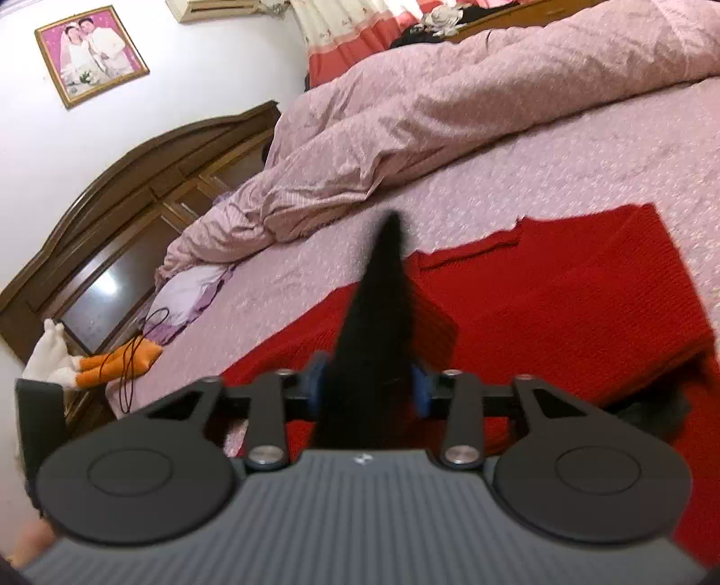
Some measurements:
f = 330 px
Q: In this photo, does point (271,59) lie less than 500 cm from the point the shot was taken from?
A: yes
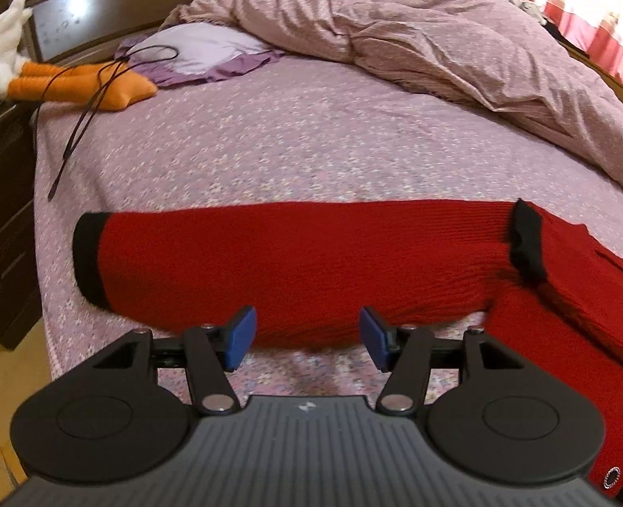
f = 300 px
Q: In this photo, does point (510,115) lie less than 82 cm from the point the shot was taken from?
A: yes
